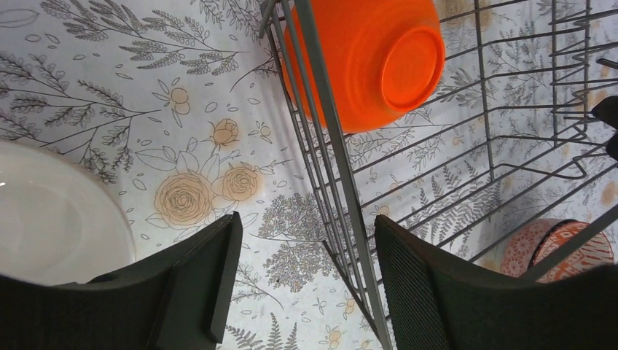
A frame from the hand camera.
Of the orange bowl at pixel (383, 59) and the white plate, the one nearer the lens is the orange bowl.
